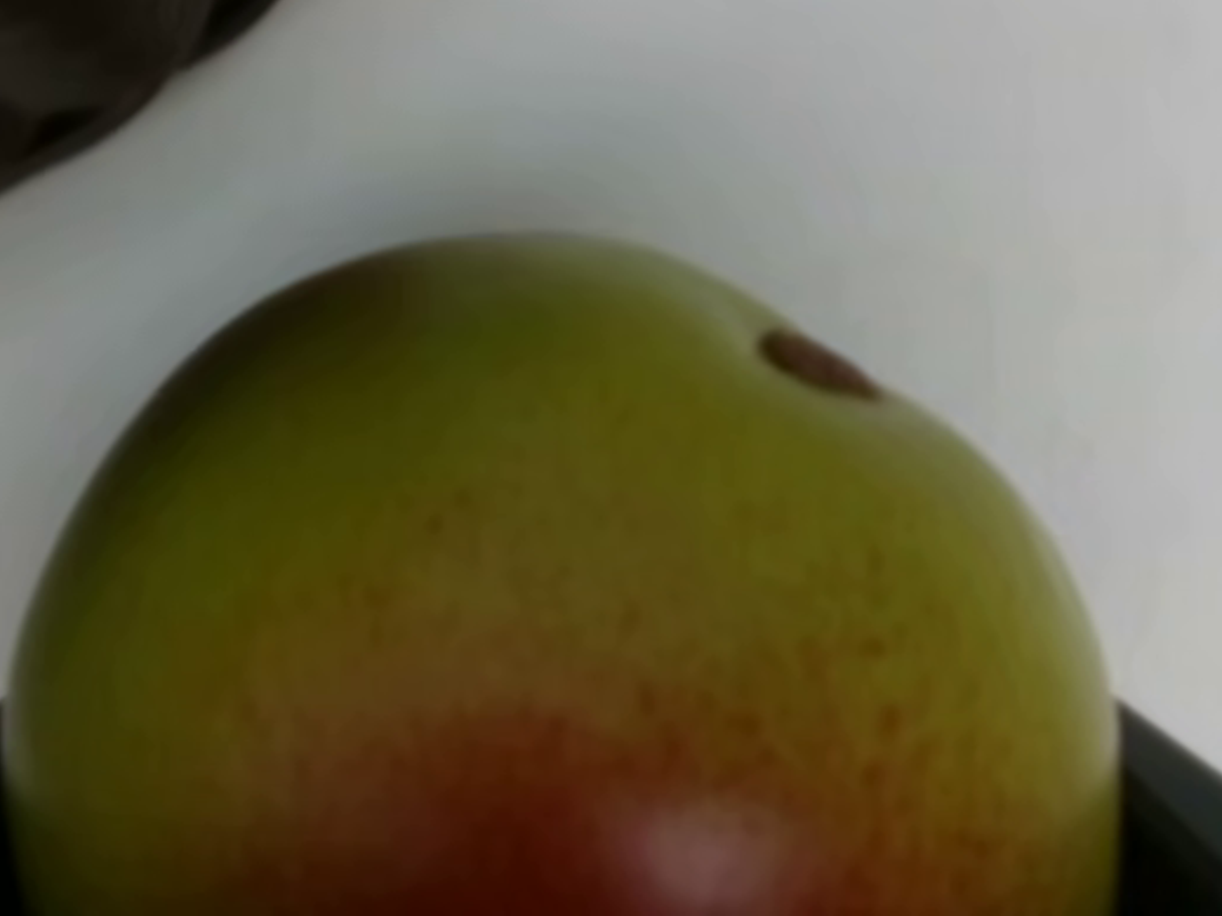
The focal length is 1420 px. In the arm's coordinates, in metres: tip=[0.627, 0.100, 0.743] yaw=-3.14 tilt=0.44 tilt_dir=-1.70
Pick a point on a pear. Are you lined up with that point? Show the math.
Pear: pixel (556, 599)
Where the gripper would land: (552, 708)
Offset right in the image ≈ -0.004 m
Offset up in the image ≈ 0.016 m
Image right, in the arm's axes = (cos(yaw), sin(yaw)) = (cos(-3.14), sin(-3.14)) = (-1.000, -0.002)
Image up, in the arm's axes = (-sin(yaw), cos(yaw)) = (0.002, -1.000)
Move = offset right · image right + offset up · image up = -0.004 · (-1.000, -0.002) + 0.016 · (0.002, -1.000) = (0.004, -0.016) m
New position = tip + move = (0.627, 0.100) + (0.004, -0.016) = (0.631, 0.084) m
Distance to move = √(0.004² + (-0.016)²) = 0.016 m
Lined up (within 0.02 m)? 0.016 < 0.02, so yes
